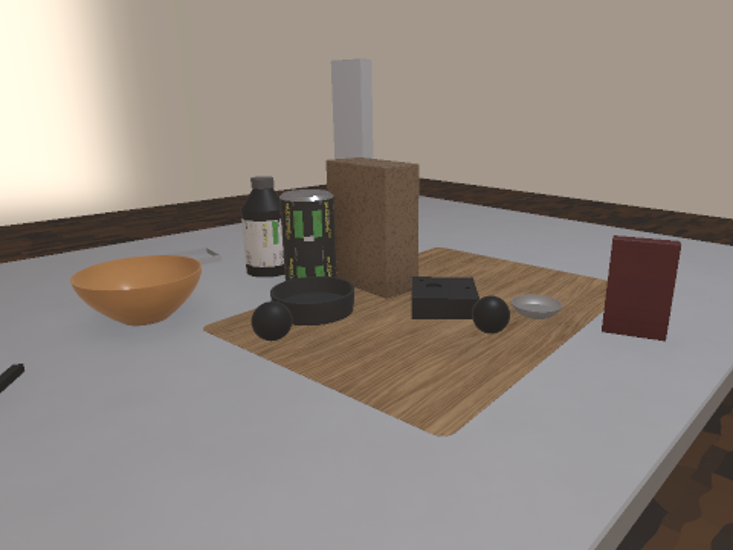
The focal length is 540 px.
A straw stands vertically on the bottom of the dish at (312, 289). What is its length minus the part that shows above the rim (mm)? about 19 mm
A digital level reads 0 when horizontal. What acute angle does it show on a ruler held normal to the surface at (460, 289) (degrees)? about 90 degrees
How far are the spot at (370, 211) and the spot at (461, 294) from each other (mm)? about 150 mm
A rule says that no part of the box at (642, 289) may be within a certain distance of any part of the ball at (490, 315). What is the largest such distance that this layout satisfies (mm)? about 99 mm
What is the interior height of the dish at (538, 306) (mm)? about 9 mm
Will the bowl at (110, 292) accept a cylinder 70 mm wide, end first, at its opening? yes
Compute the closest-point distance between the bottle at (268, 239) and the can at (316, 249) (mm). about 34 mm
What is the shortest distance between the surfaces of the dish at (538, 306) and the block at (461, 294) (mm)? about 40 mm
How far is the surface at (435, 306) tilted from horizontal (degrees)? about 88 degrees
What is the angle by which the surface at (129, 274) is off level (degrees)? about 62 degrees
